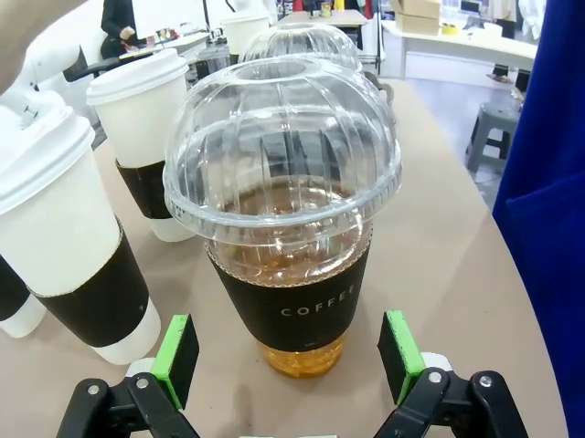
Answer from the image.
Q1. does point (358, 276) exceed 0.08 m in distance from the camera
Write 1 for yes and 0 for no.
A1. 1

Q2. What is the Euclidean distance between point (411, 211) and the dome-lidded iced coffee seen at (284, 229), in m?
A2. 0.256

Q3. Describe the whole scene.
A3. A clear plastic cup with a domed lid, a black sleeve and an amber drink stands on a beige table in front of an open gripper, with another domed lid visible behind it. White paper cups with white lids and black sleeves stand to the left, and blue fabric hangs at the right edge. In the background are more tables, a grey stool, cardboard boxes and a person in dark clothing.

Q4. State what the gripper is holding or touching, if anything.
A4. The gripper isn't holding anything; its open jaws are on either side of the space in front of a clear cup.

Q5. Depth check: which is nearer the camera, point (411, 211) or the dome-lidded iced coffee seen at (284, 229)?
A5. dome-lidded iced coffee seen at (284, 229)

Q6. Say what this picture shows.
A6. A robot gripper with green-lined fingers reaches toward a clear, dome-lidded cup of amber drink on a table, with white lidded paper cups nearby.

